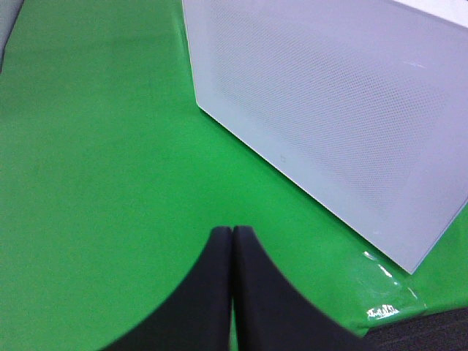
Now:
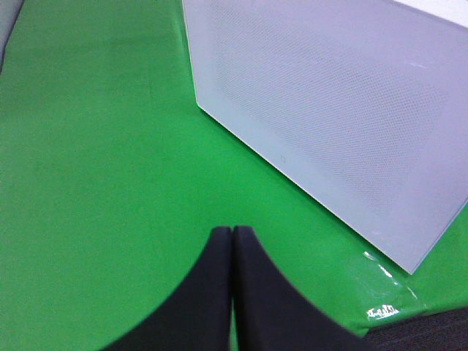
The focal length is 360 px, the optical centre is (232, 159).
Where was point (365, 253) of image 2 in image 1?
[366, 253]
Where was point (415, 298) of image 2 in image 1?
[415, 298]
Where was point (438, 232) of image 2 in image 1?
[438, 232]
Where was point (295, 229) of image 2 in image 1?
[295, 230]
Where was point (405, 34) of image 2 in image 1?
[405, 34]
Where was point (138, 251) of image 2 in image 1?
[138, 251]
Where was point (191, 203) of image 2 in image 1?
[190, 203]
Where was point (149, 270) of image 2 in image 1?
[149, 270]
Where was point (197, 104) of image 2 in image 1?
[197, 105]
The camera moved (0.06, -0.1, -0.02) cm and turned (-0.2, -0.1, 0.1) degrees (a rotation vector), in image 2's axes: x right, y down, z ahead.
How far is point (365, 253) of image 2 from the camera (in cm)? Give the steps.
Same point in image 1: (366, 253)
Lens distortion: small
Without the rotation = (366, 253) rotated by (0.2, 0.1, -0.1) degrees = (367, 251)
Disparity in x = 367 - 365 = 2 px, too small to triangulate
Estimated depth ≈ 38.1 cm
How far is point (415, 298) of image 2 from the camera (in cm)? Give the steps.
Same point in image 1: (415, 298)
Lens distortion: small
Without the rotation = (415, 298) rotated by (0.2, 0.1, -0.1) degrees = (416, 296)
Disparity in y = 296 - 298 = -2 px, too small to triangulate
Estimated depth ≈ 34.9 cm
